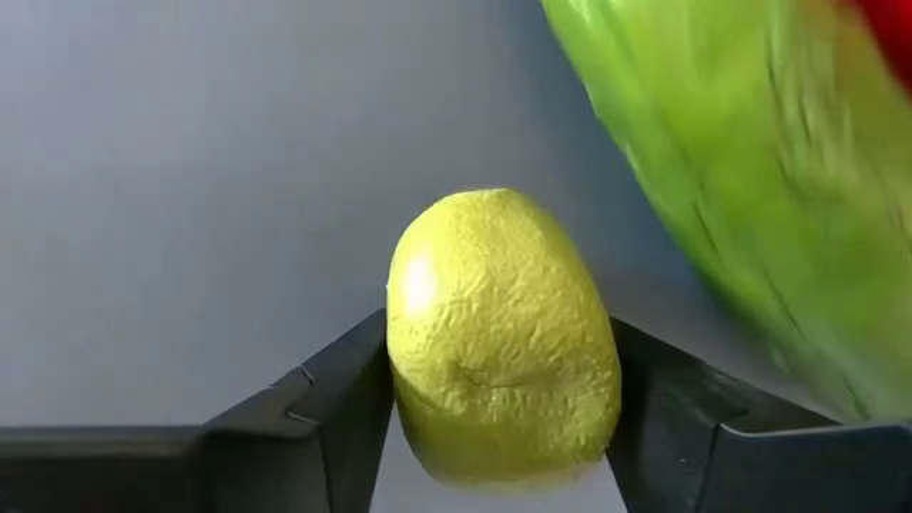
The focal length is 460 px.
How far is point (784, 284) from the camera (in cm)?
9.7
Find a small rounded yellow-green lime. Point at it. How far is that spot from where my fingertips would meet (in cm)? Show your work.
Where the fingertips would meet: at (501, 335), depth ~ 10.9 cm
Small rounded yellow-green lime: at (498, 335), depth ~ 7.4 cm
Forward = object depth - fingertip depth = 7.4 - 10.9 = -3.5 cm
Right of the fingertips ~ -0.4 cm
Down from the fingertips ~ -0.6 cm
Total distance = sqrt(forward**2 + right**2 + down**2) = sqrt((-3.5)**2 + (-0.4)**2 + (-0.6)**2) = 3.6 cm
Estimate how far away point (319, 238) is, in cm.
11.6
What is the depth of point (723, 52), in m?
0.08
